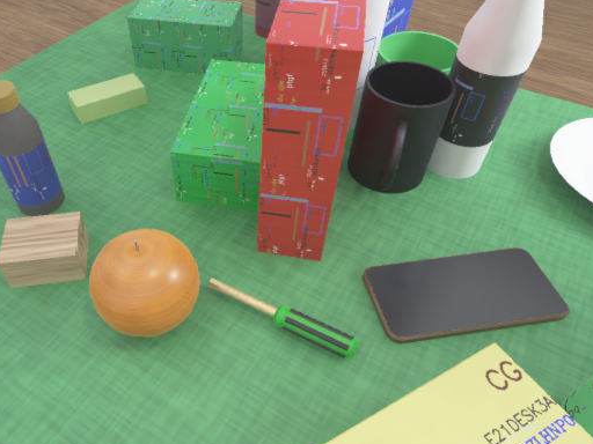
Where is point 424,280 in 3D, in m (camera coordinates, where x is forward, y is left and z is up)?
(0.421, -0.104, -0.049)

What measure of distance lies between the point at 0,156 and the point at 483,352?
39.1 centimetres

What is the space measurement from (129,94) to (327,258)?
1.031ft

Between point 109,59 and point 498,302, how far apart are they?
560 mm

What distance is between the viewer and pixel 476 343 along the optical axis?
394mm

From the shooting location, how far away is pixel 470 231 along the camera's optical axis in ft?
1.565

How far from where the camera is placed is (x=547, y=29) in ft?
7.981

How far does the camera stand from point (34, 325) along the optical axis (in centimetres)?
36.1

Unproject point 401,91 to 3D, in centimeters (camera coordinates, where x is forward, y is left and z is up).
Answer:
(50.7, -10.1, 12.9)

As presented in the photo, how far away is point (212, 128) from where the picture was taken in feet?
1.485

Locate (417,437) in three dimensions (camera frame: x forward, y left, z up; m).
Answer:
(0.241, -0.057, -0.104)

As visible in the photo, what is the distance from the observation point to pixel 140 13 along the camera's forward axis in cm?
59.9

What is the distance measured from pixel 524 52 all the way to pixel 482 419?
311 millimetres

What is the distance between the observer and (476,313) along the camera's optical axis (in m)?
0.403

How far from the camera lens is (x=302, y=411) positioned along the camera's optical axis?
34.0 centimetres

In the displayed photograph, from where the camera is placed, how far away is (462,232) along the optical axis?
1.559 feet
